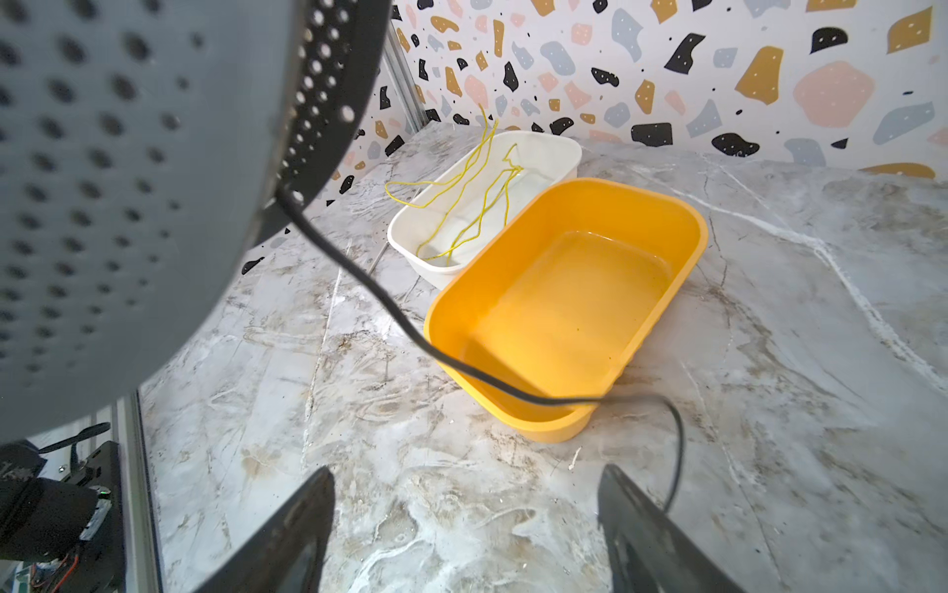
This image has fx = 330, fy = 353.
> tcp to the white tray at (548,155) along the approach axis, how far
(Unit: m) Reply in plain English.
The gripper's remaining advance to be level with the white tray at (548,155) is 0.423 metres.
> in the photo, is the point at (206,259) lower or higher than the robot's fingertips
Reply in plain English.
The point at (206,259) is higher in the photo.
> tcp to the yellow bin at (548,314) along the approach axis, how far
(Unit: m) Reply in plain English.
The gripper's remaining advance to be level with the yellow bin at (548,314) is 0.234 metres.
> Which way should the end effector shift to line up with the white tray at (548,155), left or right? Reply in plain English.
Relative to the end effector, the white tray at (548,155) falls on the right.
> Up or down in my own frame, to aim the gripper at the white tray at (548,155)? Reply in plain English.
In the gripper's own frame, the vertical direction toward the white tray at (548,155) is up.
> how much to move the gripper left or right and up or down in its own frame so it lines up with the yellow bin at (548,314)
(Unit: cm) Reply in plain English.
The in-plane displacement from the gripper axis to the yellow bin at (548,314) amounts to 8.8 centimetres right and 8.4 centimetres down.
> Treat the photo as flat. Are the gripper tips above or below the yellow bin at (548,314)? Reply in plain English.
The gripper tips appear below the yellow bin at (548,314) in the photo.
